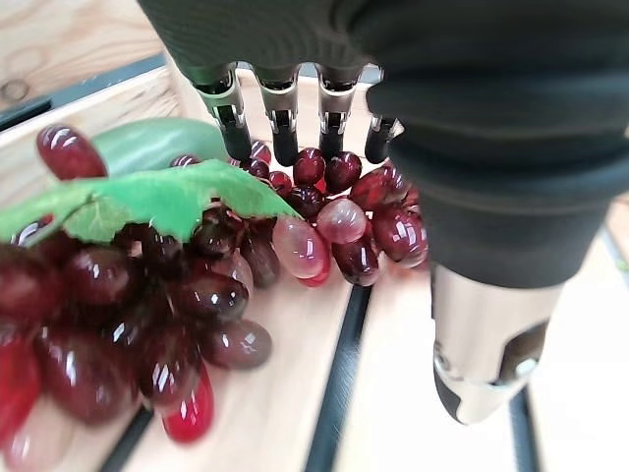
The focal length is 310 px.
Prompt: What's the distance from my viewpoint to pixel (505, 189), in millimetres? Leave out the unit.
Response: 53

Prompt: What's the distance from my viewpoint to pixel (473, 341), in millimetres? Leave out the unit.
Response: 78

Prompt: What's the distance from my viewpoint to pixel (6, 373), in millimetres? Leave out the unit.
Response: 93

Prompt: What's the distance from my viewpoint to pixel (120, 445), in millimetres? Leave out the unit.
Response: 120

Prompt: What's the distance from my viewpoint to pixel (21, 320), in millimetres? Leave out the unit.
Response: 106

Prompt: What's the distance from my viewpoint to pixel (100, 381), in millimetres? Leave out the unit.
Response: 104

